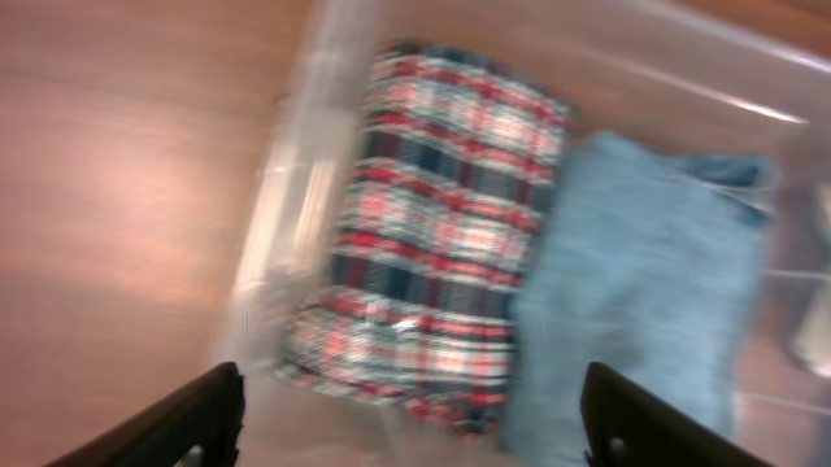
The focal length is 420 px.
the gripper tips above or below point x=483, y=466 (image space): Above.
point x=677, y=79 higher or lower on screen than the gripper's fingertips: Higher.
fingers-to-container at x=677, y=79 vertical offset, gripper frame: 33 millimeters up.
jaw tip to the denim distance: 227 millimeters.
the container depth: 370 millimeters.
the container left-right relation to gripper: Right.
